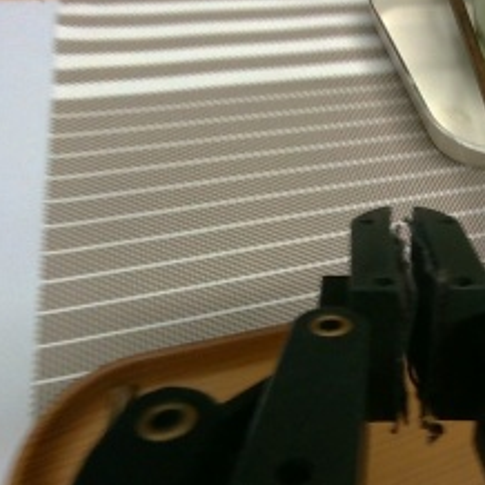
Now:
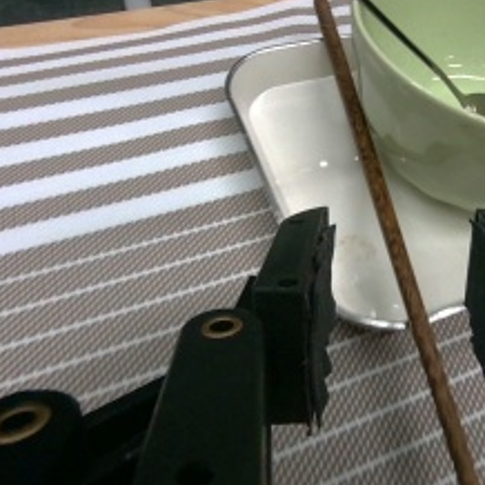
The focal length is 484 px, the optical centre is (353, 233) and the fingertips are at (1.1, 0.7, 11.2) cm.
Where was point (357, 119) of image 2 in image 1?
[466, 26]
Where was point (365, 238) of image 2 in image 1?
[463, 110]
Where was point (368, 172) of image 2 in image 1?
[474, 60]
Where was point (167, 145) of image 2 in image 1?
[321, 36]
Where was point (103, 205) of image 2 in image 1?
[276, 66]
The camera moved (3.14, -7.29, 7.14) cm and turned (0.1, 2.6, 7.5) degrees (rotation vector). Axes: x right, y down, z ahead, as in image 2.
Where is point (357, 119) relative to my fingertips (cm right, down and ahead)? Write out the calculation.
In image 1: (466, 26)
Lens distortion: small
Corrected for the turn = (466, 26) rotated by (-0.1, -2.6, -7.5) degrees = (415, 17)
Parallax in y = 17 − 119 = -102 px
Pixels from centre = 17 − 233 = -216 px
Depth = (focal length × move down − pixels from centre × move ahead) ÷ parallax = (484 × (-7.29) − (-216) × 7.14) ÷ (-102) = (-3528.36 − (-1542.24)) ÷ (-102) = -1986.12 ÷ (-102) = 19.5 cm
Right of the camera = (x − centre x) × depth ÷ focal length = (357 − 353) × 19.5 ÷ 484 = 0.2 cm
Down from the camera = (y − centre y) × depth ÷ focal length = (119 − 233) × 19.5 ÷ 484 = -4.6 cm
From the fingertips = (right, down, depth) − fingertips = (0.2, -4.6, 19.5) − (1.1, 0.7, 11.2) = (-0.9, -5.3, 8.3) cm
Between the fingers? no
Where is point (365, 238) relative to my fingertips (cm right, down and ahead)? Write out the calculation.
In image 1: (463, 110)
Lens distortion: small
Corrected for the turn = (463, 110) rotated by (-0.1, -2.6, -7.5) degrees = (423, 100)
Parallax in y = 100 − 238 = -138 px
Pixels from centre = 100 − 233 = -133 px
Depth = (focal length × move down − pixels from centre × move ahead) ÷ parallax = (484 × (-7.29) − (-133) × 7.14) ÷ (-138) = (-3528.36 − (-949.62)) ÷ (-138) = -2578.74 ÷ (-138) = 18.7 cm
Right of the camera = (x − centre x) × depth ÷ focal length = (365 − 353) × 18.7 ÷ 484 = 0.5 cm
Down from the camera = (y − centre y) × depth ÷ focal length = (238 − 233) × 18.7 ÷ 484 = 0.2 cm
From the fingertips = (right, down, depth) − fingertips = (0.5, 0.2, 18.7) − (1.1, 0.7, 11.2) = (-0.6, -0.5, 7.5) cm
Between the fingers? no
